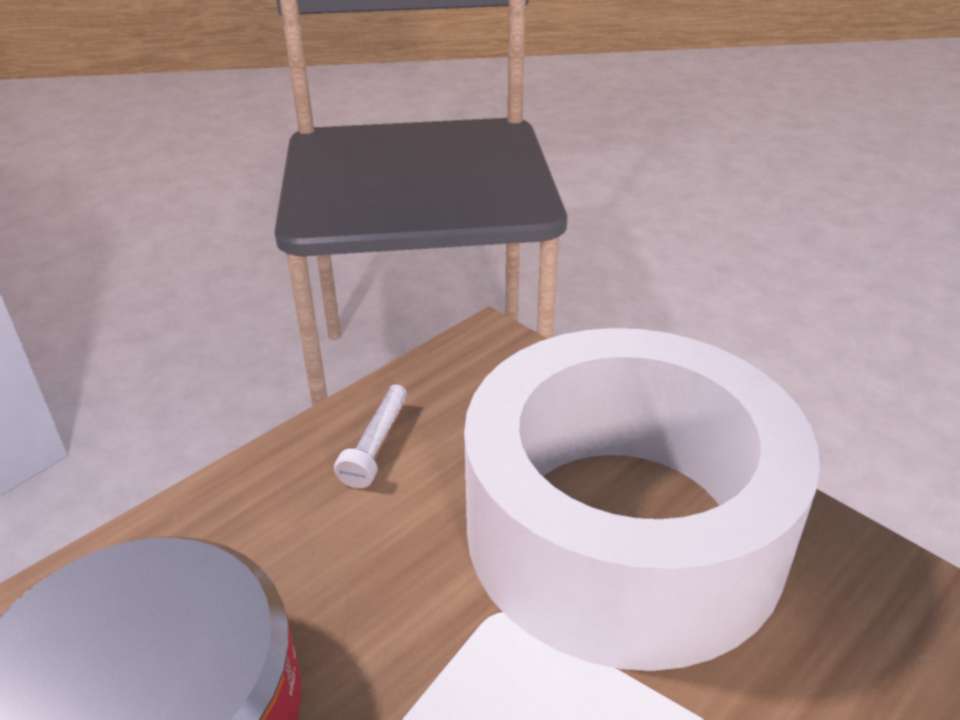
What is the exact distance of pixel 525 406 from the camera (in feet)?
0.943

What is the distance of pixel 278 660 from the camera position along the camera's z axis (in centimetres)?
22.8

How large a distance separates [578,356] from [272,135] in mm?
2565

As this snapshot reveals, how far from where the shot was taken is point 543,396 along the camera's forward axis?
29.9cm

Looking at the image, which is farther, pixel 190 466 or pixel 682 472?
pixel 190 466

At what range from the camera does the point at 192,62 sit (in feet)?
10.254

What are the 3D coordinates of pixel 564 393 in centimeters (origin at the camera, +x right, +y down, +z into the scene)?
(3.0, 1.2, 30.8)

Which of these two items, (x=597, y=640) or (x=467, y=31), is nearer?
(x=597, y=640)

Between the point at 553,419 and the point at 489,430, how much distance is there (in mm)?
43

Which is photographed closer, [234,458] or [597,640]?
[597,640]

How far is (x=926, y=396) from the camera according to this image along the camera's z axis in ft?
5.463

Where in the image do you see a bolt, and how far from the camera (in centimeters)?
(360, 459), 31.3 centimeters

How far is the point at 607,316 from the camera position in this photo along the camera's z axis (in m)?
1.887

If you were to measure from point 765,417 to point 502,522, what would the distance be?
9.4 cm

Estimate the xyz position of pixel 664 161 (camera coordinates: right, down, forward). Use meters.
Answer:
(0.537, -0.578, 2.508)

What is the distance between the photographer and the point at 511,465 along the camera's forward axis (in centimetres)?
26.2

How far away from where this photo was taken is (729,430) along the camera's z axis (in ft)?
0.968

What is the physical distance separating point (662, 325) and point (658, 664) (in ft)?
5.394
